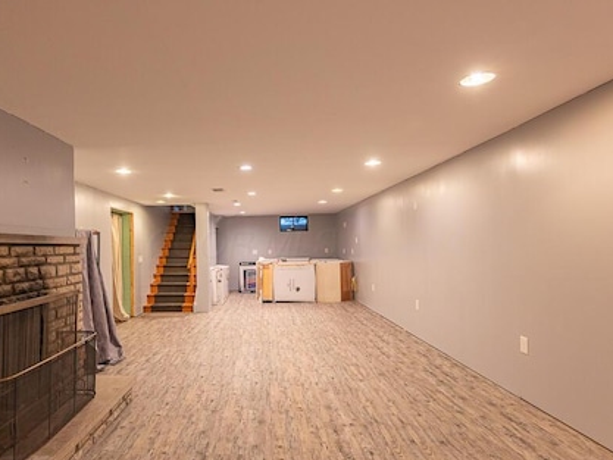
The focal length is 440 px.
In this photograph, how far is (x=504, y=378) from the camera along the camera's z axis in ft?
13.4

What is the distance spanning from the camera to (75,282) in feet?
11.5

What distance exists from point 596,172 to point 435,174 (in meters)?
2.56

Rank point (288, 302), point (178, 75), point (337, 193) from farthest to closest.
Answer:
point (288, 302) > point (337, 193) > point (178, 75)

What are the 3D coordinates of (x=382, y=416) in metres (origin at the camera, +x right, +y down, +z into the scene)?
(0.56, 1.41, 3.40)

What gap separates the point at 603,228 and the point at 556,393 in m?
1.25

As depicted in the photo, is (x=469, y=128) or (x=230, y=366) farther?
(x=230, y=366)

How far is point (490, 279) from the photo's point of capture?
4282mm

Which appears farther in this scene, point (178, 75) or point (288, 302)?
point (288, 302)

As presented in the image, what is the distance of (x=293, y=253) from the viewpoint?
12804mm

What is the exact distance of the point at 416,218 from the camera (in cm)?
627

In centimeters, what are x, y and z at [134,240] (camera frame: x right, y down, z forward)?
(-333, 20, 810)

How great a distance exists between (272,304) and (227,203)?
2485 millimetres

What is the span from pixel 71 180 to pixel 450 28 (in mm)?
3134

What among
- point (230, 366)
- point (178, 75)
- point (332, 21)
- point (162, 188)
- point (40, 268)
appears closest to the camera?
point (332, 21)

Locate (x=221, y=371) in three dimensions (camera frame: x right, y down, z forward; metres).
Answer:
(-0.90, 1.49, 4.49)

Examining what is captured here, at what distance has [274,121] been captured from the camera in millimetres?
3238

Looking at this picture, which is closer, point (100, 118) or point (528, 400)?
point (100, 118)

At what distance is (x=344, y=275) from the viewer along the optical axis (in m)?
10.3

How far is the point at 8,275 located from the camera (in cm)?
253

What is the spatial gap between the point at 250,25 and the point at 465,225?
357cm

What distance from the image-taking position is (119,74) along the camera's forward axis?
223 centimetres

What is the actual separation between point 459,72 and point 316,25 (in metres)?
1.01
